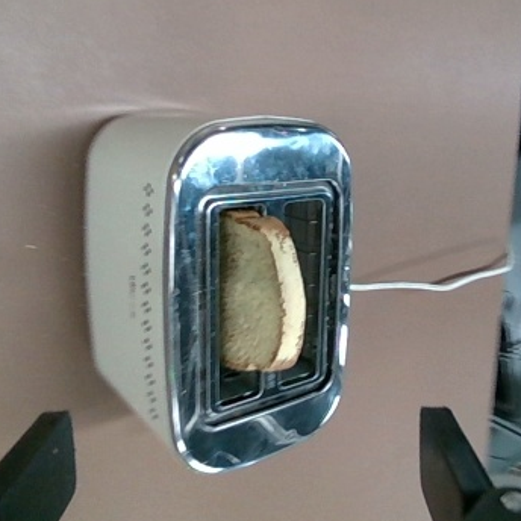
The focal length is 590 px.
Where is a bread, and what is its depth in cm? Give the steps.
Pixel: (261, 280)
Endpoints: (262, 215), (262, 370)
Span in the image = 370 - 215 = 155 px
Physical span ≈ 10.1 cm
Distance = focal length * physical span / span in the image = 590 * 10.1 / 155 = 38.4 cm
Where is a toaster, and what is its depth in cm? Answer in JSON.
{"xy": [164, 173], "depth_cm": 36.0}
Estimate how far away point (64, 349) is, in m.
0.510
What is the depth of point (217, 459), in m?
0.401
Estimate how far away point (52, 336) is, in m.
0.503
